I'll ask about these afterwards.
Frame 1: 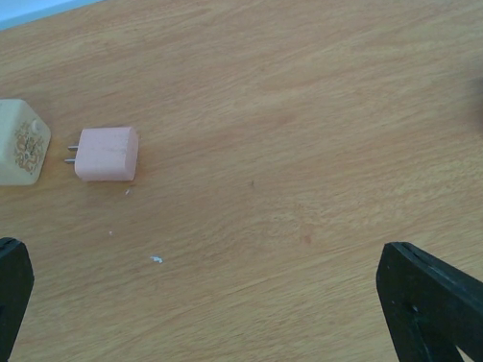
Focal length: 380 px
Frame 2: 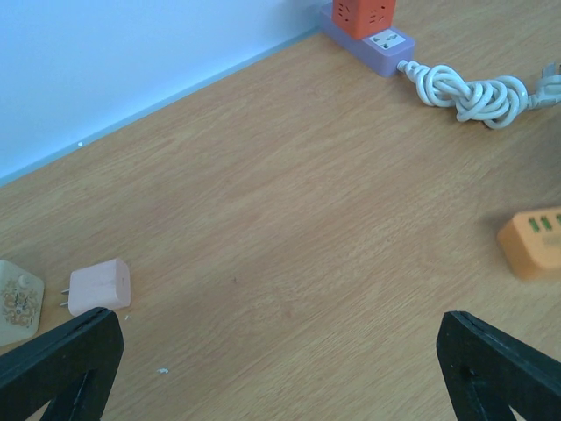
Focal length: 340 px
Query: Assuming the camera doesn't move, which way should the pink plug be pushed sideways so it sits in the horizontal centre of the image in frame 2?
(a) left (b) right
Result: (b) right
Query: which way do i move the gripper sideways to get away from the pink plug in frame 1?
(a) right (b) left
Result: (a) right
